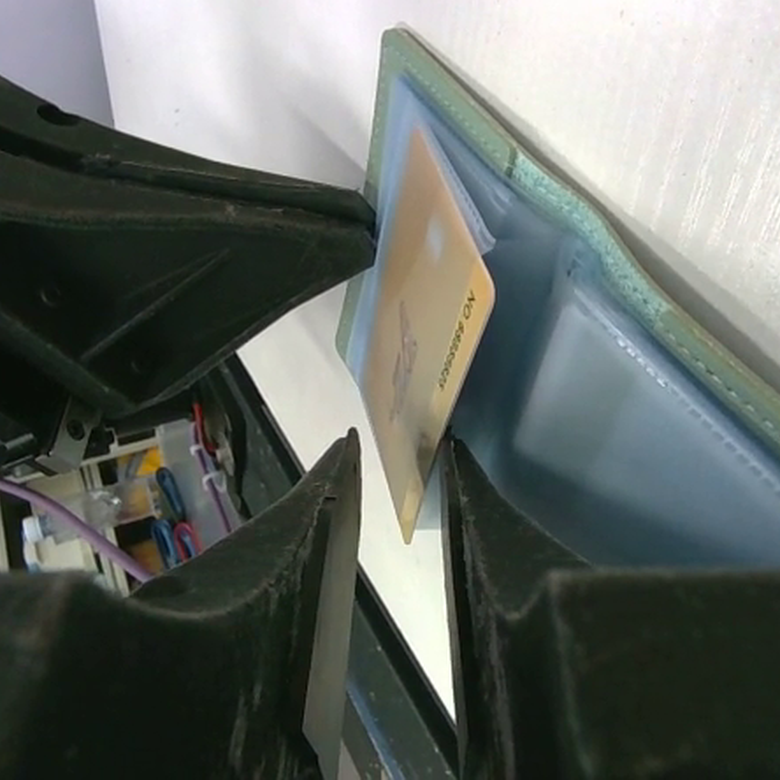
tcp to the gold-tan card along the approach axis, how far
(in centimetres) 2.4
